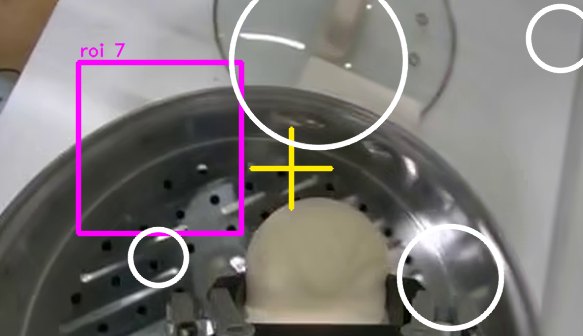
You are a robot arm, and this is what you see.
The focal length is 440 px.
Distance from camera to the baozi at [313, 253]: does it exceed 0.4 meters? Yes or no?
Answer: No
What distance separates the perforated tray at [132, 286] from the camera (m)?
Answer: 0.273 meters
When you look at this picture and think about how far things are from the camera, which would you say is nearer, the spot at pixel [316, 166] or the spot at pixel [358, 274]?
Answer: The spot at pixel [358, 274]
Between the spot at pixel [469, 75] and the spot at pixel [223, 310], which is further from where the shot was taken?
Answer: The spot at pixel [469, 75]
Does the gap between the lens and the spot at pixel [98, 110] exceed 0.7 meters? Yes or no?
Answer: No
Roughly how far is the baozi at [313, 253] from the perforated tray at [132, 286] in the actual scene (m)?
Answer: 0.124 meters
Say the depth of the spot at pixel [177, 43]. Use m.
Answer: 0.480 meters
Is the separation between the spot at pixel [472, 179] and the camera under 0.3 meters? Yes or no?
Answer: No
